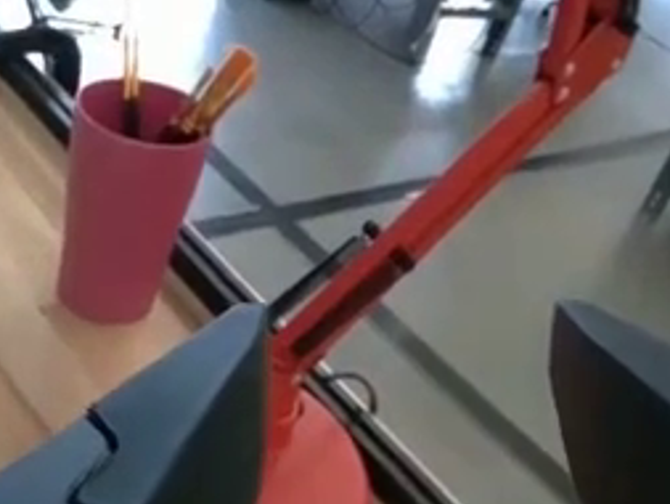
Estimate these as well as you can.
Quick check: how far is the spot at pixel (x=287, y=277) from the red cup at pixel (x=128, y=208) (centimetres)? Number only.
161.8
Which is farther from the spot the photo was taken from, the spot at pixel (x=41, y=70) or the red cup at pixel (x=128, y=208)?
spot at pixel (x=41, y=70)
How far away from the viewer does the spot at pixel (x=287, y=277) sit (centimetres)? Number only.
208.5
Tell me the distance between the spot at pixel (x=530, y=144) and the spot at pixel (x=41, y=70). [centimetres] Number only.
45.6
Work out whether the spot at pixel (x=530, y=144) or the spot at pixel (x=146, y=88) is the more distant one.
spot at pixel (x=146, y=88)
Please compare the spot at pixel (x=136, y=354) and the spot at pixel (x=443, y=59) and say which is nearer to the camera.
spot at pixel (x=136, y=354)
